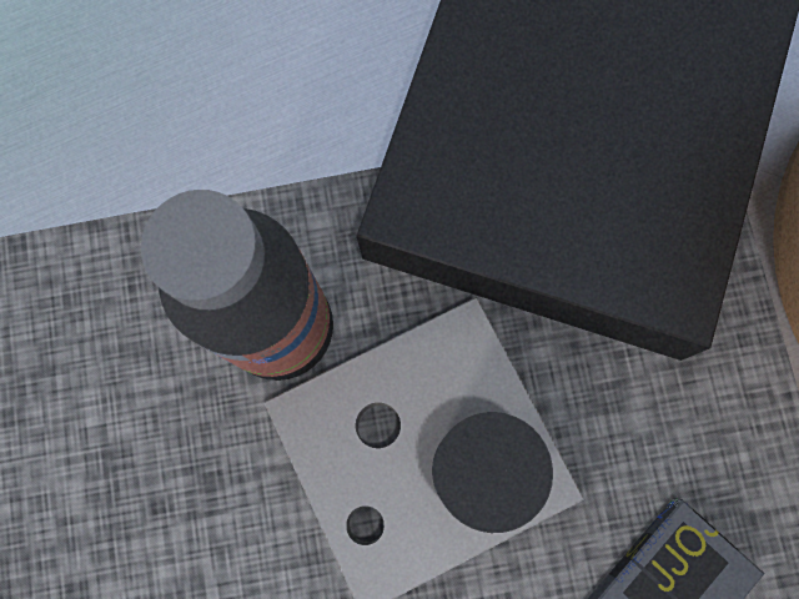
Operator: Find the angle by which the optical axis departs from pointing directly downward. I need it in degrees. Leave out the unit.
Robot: 12
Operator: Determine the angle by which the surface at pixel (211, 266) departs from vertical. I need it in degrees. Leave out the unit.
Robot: 90
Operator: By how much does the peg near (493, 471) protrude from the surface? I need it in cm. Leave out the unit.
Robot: 4.5
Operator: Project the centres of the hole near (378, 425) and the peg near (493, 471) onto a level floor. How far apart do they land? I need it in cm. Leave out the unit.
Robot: 4.3
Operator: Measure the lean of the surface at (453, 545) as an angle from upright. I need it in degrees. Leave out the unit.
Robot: 90
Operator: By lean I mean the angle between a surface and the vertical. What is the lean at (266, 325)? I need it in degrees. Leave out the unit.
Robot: 21
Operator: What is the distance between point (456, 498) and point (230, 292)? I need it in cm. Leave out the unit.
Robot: 10.2
